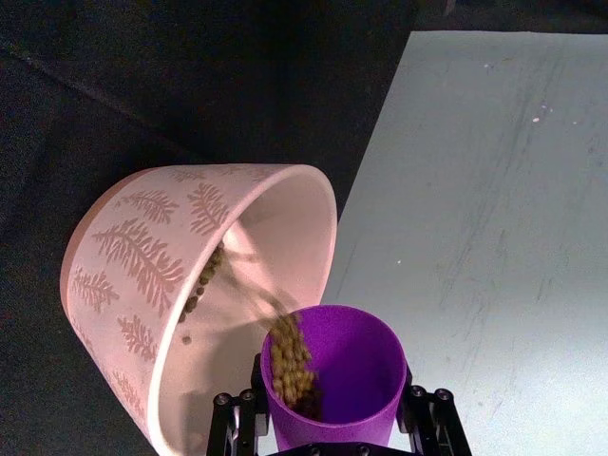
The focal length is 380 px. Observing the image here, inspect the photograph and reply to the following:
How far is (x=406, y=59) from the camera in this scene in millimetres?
760

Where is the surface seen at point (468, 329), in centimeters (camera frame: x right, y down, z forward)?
(28.6, 17.4, 64.4)

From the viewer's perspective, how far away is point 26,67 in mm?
123

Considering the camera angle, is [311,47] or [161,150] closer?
[161,150]

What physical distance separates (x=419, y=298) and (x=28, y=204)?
64.0cm

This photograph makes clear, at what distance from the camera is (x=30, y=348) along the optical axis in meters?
0.158

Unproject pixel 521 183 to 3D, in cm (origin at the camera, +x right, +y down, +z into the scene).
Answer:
(38.1, -7.8, 65.1)

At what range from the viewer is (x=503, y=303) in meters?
0.631

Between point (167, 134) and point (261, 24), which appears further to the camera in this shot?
point (261, 24)

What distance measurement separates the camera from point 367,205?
74.1 cm

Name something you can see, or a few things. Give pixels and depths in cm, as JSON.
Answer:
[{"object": "cup", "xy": [351, 361], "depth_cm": 16.3}, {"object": "mung beans", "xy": [290, 365], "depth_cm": 15.7}, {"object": "bowl", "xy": [143, 257], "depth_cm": 12.4}]

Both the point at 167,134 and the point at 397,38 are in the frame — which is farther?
the point at 397,38

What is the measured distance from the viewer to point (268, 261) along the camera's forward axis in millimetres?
229

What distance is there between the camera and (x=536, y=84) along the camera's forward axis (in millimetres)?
669

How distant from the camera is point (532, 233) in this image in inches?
24.92

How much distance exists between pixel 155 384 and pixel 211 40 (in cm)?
16.1

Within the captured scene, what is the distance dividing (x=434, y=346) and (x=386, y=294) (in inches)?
4.77

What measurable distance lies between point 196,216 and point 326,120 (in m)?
0.235
